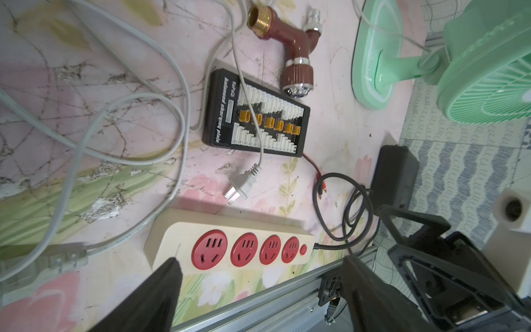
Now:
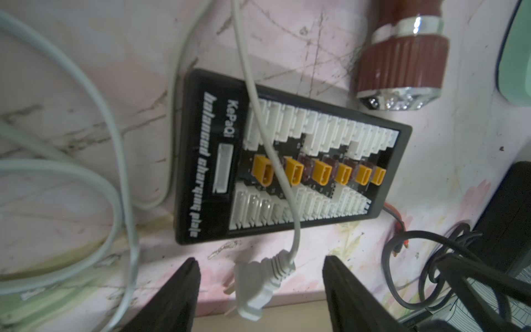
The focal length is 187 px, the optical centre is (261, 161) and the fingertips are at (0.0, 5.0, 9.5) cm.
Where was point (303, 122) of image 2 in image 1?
[260, 96]
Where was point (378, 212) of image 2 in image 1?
[301, 153]
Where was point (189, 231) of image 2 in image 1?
[215, 139]
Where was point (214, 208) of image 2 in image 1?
[226, 129]
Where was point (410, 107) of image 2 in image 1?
[303, 93]
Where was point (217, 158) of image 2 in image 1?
[227, 106]
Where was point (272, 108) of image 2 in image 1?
[248, 88]
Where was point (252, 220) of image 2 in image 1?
[241, 141]
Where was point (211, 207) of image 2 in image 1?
[224, 128]
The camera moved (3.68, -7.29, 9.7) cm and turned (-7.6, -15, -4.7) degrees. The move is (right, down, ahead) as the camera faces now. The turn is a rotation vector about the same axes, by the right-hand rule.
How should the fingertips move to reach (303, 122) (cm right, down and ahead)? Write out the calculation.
In image 1: (260, 96)
Lens distortion: small, but non-square pixels can throw off triangulation
Depth by eye ≈ 8.8 cm
Right of the camera = (x - centre x) × depth / focal length = (303 - 261) × 8.8 / 187 = 2.0 cm
Down from the camera = (y - centre y) × depth / focal length = (122 - 161) × 8.8 / 187 = -1.8 cm
From the fingertips = (right, down, depth) - fingertips = (2.0, -1.8, 8.8) - (0.0, 5.0, 9.5) = (2.0, -6.8, -0.7) cm
Would the fingertips close on that exact spot? no
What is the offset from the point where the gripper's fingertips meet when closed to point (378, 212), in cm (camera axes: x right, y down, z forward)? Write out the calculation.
In image 1: (301, 153)
Lens distortion: small
Corrected for the turn = (301, 153) rotated by (7.6, 15, 4.7) degrees = (359, 132)
Parallax in y = 132 - 212 = -80 px
Pixels from centre = 132 - 161 = -29 px
Depth = (focal length × move down - pixels from centre × move ahead) / parallax = (187 × (-7.29) - (-29) × 9.7) / (-80) = (-1363.23 - (-281.3)) / (-80) = -1081.93 / (-80) = 13.5 cm
Right of the camera ≈ 8.5 cm
Down from the camera ≈ 3.5 cm
From the fingertips = (right, down, depth) - fingertips = (8.5, 3.5, 13.5) - (0.0, 5.0, 9.5) = (8.5, -1.5, 4.0) cm
Would the fingertips close on that exact spot? no
